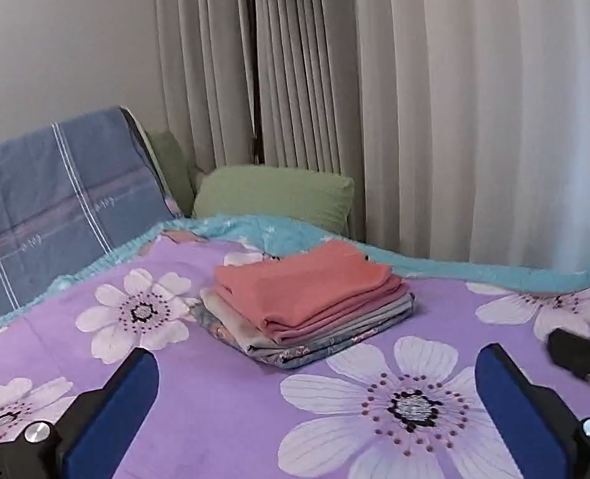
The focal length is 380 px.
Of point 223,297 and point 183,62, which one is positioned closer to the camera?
point 223,297

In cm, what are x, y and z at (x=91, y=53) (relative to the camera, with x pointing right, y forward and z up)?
(-79.0, 120.2, 70.6)

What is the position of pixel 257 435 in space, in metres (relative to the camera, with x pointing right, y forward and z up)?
(-0.035, 0.307, -0.172)

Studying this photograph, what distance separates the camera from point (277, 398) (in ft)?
1.145

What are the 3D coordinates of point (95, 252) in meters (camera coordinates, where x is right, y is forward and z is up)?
(-0.556, 0.965, -0.034)

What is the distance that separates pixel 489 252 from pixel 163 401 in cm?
85.9

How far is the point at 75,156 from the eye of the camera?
40.71 inches

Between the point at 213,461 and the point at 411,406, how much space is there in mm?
182

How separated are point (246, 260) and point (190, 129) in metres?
0.919

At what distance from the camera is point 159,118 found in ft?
4.909

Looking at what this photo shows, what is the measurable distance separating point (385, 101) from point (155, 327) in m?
0.807

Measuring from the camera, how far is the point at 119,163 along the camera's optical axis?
1.114m

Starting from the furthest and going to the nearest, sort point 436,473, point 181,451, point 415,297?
point 415,297 → point 181,451 → point 436,473

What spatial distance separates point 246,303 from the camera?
1.519 feet

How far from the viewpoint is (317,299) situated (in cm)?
45.3

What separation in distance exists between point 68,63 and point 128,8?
0.362 metres

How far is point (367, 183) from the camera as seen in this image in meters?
1.080

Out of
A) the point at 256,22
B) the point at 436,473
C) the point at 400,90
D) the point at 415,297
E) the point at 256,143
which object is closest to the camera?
the point at 436,473

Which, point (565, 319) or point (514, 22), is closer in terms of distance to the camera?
point (565, 319)

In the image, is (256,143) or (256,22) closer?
(256,22)

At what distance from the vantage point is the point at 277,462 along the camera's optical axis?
27.5 centimetres

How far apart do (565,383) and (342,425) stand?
0.233 m

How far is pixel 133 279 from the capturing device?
71.9 centimetres
